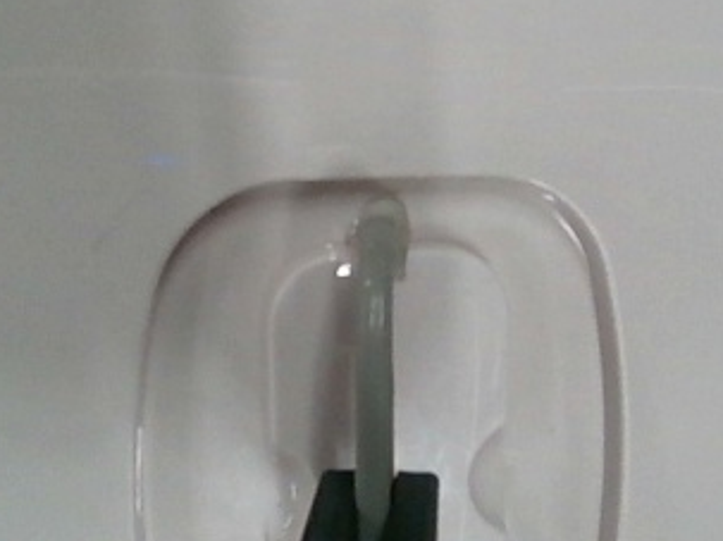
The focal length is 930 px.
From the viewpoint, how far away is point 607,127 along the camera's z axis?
192 mm

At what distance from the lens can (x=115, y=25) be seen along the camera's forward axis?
18.4cm

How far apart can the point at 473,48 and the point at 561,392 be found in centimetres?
7.6

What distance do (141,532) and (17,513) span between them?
24mm

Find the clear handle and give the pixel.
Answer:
(371,344)

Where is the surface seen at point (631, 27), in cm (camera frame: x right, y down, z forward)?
(5.6, -5.1, 18.7)

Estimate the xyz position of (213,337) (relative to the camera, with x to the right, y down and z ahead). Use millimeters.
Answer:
(-30, 14, 196)

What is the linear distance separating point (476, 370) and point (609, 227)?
0.04 meters

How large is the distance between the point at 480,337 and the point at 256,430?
5.1 centimetres

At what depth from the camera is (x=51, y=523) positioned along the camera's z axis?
0.19 m

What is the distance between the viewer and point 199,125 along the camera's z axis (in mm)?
189

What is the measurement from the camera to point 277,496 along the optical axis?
19.8 centimetres

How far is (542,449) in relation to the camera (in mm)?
201

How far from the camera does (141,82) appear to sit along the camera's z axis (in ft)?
0.61

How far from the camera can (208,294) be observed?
0.20 m
